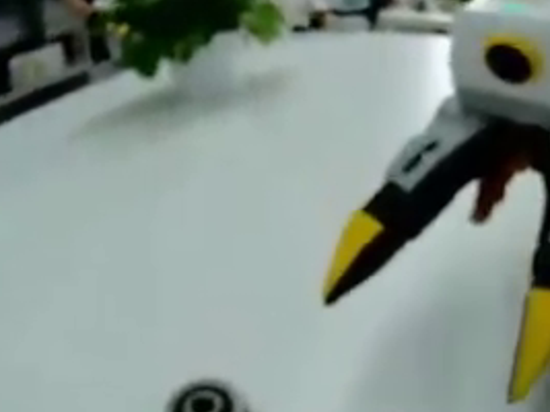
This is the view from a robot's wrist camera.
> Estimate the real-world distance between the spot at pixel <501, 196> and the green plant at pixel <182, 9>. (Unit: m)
0.643 metres
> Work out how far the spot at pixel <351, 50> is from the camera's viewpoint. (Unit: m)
1.258 metres
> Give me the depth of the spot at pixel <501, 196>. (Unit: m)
0.234 metres
